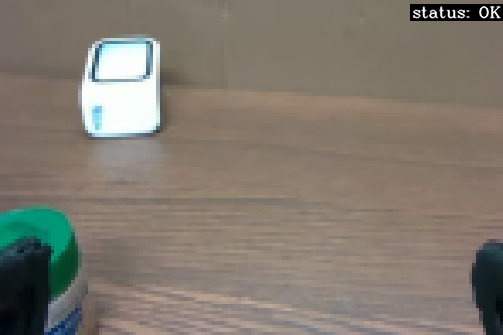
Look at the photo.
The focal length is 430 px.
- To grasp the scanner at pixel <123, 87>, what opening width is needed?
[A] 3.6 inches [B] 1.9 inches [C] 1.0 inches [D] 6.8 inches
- [A]
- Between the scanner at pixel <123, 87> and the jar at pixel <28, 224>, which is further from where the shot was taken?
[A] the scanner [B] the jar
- [A]
